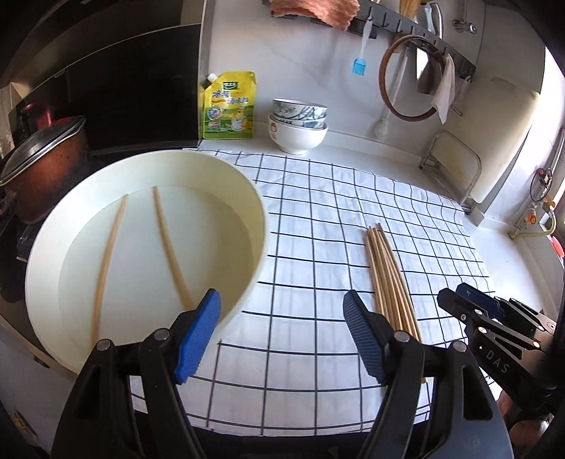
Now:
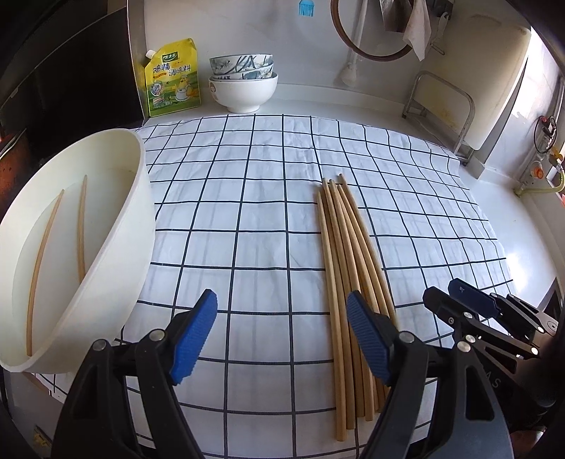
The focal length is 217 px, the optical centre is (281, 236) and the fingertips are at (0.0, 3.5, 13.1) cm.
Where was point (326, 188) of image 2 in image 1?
[372, 233]
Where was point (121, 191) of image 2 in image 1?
[202, 211]
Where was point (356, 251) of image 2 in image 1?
[394, 281]
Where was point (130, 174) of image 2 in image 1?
[208, 196]
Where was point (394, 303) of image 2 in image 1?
[416, 318]
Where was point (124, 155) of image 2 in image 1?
[201, 177]
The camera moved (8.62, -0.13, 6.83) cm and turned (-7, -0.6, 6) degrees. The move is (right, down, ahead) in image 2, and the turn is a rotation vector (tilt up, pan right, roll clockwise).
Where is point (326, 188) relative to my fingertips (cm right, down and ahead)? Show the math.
Match in image 1: (372, 233)
Lens distortion: too large to triangulate
Estimated depth: about 23.3 cm
Right of the camera: about 4.9 cm
Down from the camera: about -5.4 cm
Offset = (right, down, depth) - fingertips = (4.9, -5.4, 23.3) - (0.0, 3.5, 13.1) = (4.9, -8.9, 10.2) cm
Between the fingers? no
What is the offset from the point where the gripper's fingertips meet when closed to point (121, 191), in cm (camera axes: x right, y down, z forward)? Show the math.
Match in image 1: (202, 211)
Lens distortion: too large to triangulate
Estimated depth: about 19.2 cm
Right of the camera: about -18.2 cm
Down from the camera: about -5.2 cm
Offset = (right, down, depth) - fingertips = (-18.2, -5.2, 19.2) - (0.0, 3.5, 13.1) = (-18.2, -8.7, 6.1) cm
Between the fingers? no
